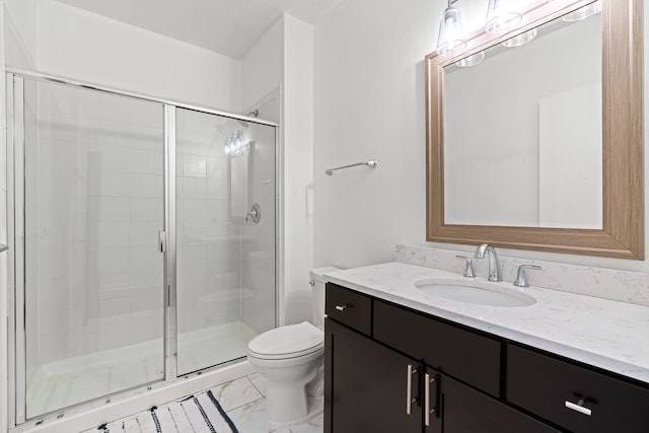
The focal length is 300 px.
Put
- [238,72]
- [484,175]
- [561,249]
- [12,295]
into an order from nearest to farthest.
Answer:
[561,249]
[484,175]
[12,295]
[238,72]

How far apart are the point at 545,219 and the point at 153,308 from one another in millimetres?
2318

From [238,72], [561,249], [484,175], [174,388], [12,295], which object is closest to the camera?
[561,249]

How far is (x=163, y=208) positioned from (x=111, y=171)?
1.52ft

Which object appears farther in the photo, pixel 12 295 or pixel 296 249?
pixel 296 249

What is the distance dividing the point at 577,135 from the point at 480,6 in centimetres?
70

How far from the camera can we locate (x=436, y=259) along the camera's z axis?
141 cm

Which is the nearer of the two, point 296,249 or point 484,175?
point 484,175

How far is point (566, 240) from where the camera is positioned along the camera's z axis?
1032mm

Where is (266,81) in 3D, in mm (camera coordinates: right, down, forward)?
(-481, -1113, 2496)

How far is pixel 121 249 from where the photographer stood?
2.11 m

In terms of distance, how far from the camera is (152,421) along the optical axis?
5.39 ft

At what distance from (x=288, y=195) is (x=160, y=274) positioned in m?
1.03

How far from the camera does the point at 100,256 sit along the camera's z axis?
209cm

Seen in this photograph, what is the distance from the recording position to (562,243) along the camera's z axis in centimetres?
104

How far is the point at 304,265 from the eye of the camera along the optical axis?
7.61 ft

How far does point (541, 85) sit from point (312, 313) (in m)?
1.79

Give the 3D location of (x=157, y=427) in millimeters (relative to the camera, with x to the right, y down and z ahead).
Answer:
(-878, 1110, 1592)

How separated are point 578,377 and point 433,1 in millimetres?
1599

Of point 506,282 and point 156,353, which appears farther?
point 156,353

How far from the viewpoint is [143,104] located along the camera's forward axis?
194 centimetres

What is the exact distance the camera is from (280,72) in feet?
7.46

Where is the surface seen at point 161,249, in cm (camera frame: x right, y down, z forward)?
(-108, 22, 201)
